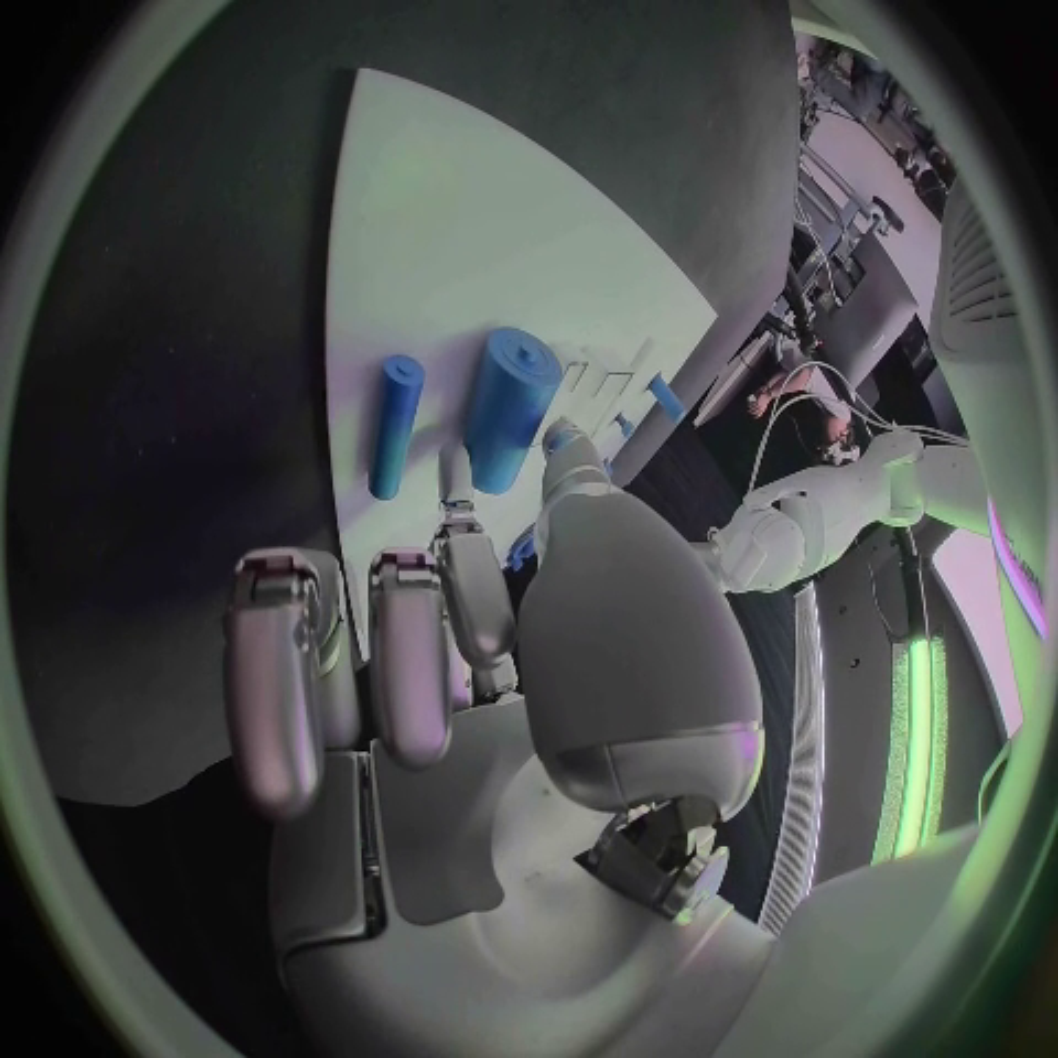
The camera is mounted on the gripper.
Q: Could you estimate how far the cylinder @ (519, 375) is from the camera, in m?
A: That's 0.103 m.
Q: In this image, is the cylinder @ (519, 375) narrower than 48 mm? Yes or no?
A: yes
